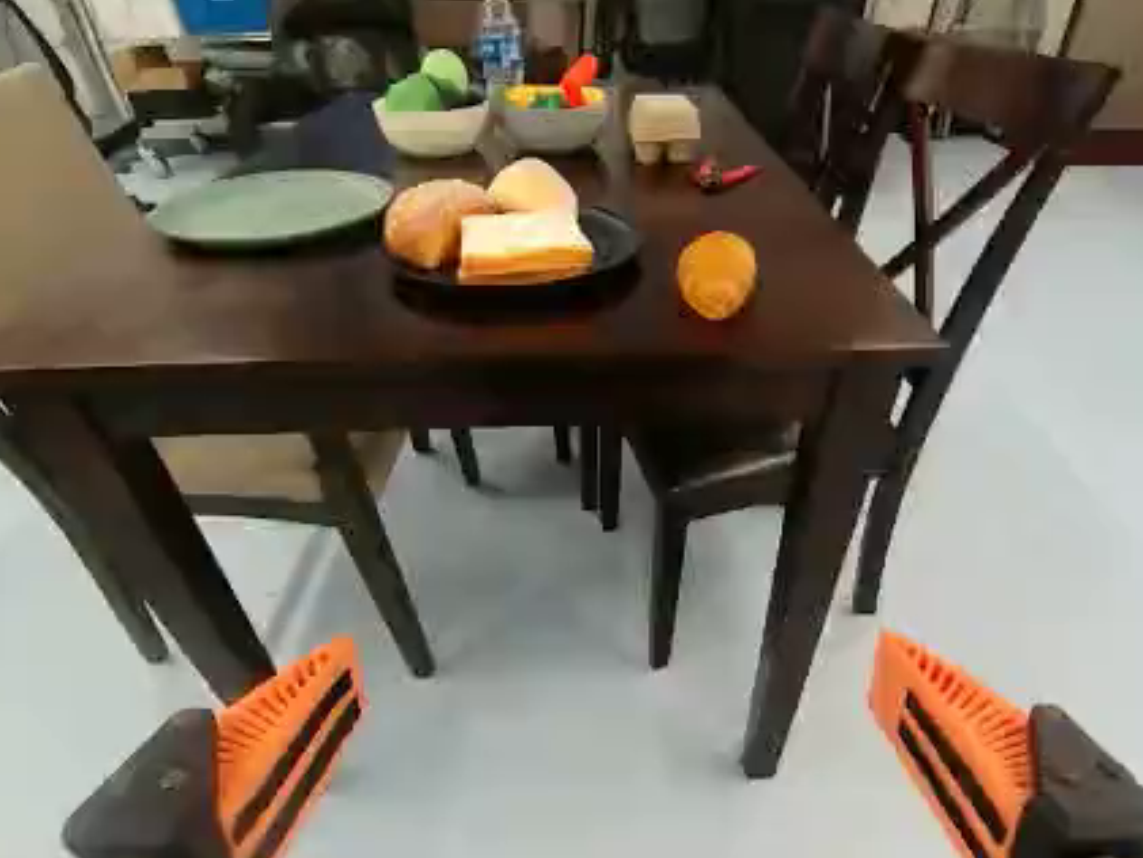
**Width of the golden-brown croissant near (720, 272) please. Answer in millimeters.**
66 millimeters

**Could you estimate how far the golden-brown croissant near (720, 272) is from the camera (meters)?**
0.539 meters

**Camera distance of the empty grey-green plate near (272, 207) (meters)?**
0.744 meters

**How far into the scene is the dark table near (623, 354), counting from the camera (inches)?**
19.8 inches

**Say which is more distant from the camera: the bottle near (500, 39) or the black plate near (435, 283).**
the bottle

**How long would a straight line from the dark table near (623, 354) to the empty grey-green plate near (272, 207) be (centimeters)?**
52.4 centimeters

